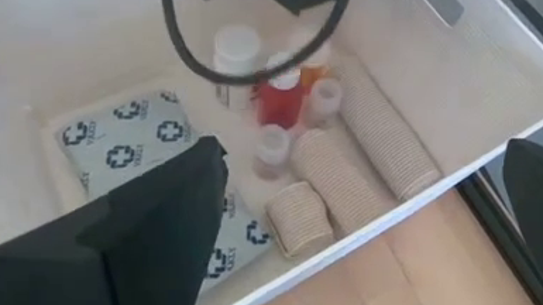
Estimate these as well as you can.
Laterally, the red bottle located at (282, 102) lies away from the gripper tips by five centimetres to the left.
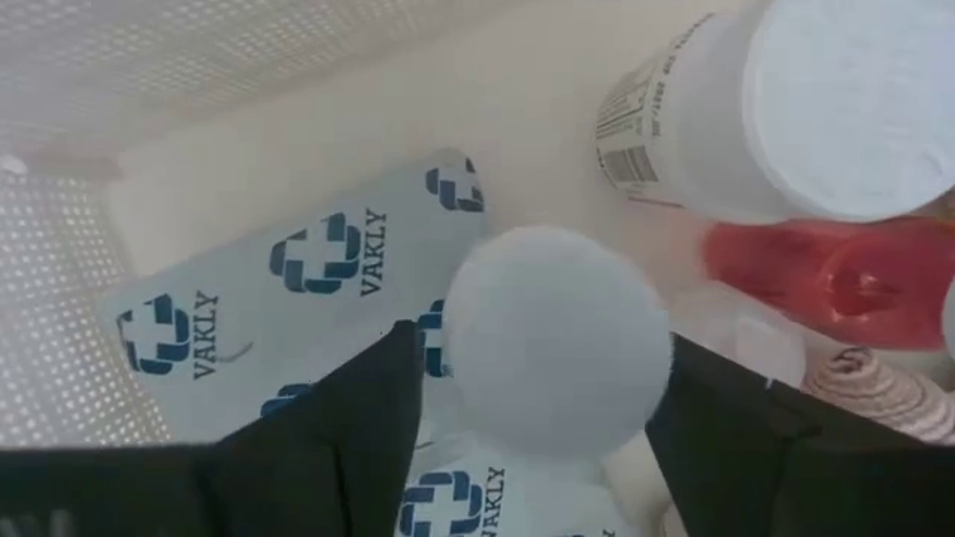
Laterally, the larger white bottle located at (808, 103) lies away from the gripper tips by four centimetres to the right.
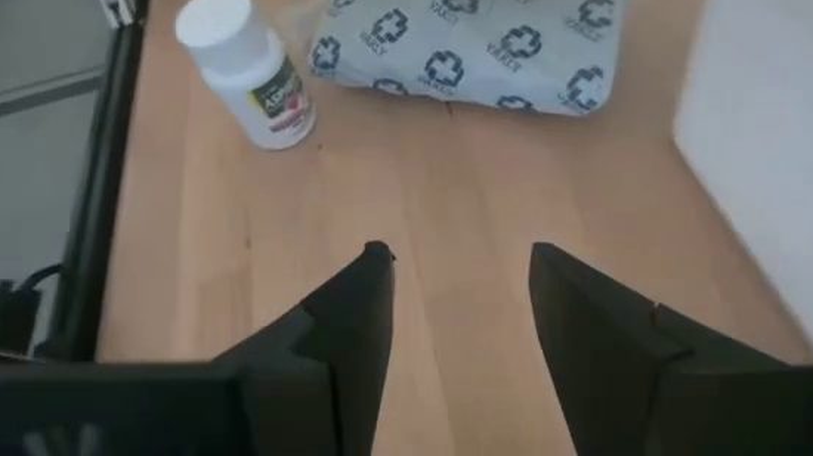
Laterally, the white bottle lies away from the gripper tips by eleven centimetres to the left.
